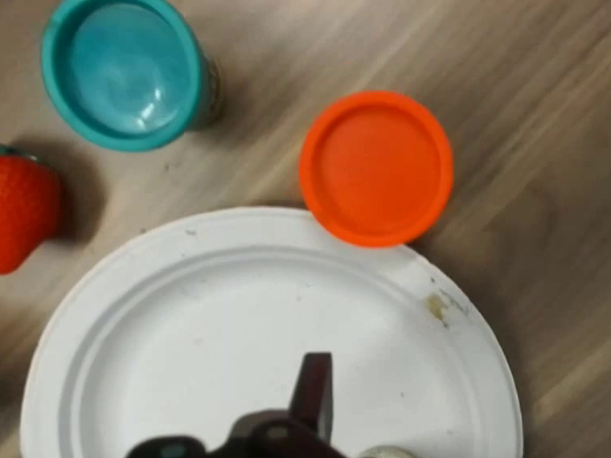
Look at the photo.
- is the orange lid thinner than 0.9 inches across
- No
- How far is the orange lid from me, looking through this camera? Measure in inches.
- 7.7 inches
